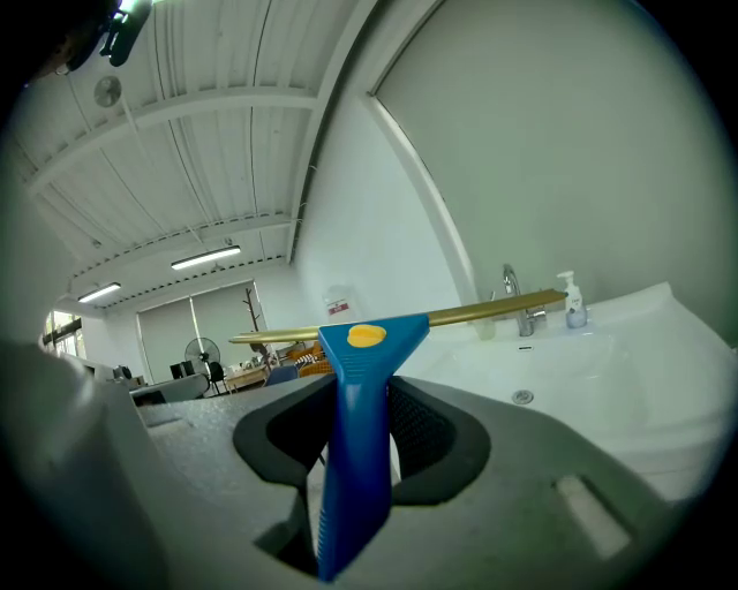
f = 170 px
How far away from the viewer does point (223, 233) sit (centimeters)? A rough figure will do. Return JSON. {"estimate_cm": 204}
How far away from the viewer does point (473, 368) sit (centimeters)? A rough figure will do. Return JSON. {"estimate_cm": 51}
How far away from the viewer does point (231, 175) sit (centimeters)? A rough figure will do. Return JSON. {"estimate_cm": 138}
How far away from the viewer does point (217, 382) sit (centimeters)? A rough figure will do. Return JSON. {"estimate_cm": 298}
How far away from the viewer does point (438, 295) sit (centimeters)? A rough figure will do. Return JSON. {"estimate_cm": 85}
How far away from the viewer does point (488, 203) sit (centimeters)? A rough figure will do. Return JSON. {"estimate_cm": 64}
